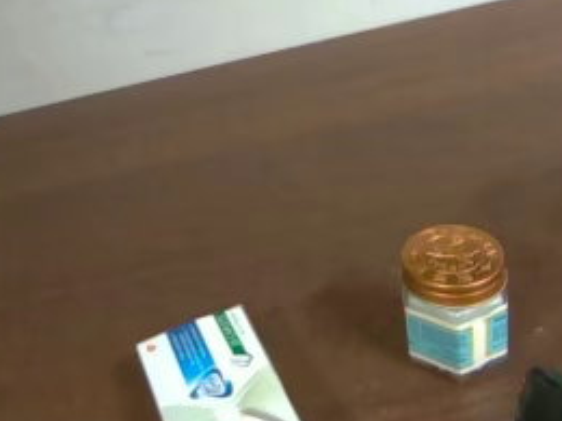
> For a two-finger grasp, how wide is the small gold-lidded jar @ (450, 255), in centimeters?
3.9 cm
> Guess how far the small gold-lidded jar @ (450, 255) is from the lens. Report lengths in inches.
10.9 in
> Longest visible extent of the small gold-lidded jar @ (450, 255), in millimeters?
60 mm
